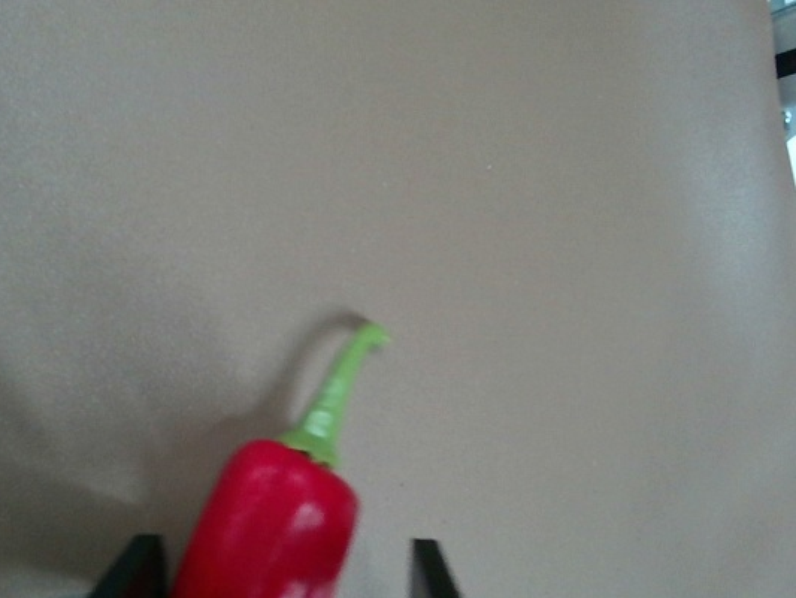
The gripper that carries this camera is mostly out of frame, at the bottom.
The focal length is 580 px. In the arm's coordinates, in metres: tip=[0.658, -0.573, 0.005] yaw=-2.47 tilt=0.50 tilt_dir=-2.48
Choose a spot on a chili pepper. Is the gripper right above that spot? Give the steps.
Chili pepper: pixel (253, 589)
Where the gripper would land: (286, 584)
Gap right in the picture ≈ -0.021 m
Gap up in the picture ≈ 0.015 m
Picture right, in the arm's axes = (cos(yaw), sin(yaw)) = (cos(-2.47), sin(-2.47)) = (-0.783, -0.622)
Picture up, in the arm's axes = (-sin(yaw), cos(yaw)) = (0.622, -0.783)
Move = gap right × picture right + gap up × picture up = -0.021 × (-0.783, -0.622) + 0.015 × (0.622, -0.783) = (0.026, 0.001) m
Target = tip + move = (0.658, -0.573) + (0.026, 0.001) = (0.684, -0.572) m
Length of the move = √(0.026² + 0.001²) = 0.026 m
Lined up (within 0.02 m)? 0.026 ≥ 0.02, so no
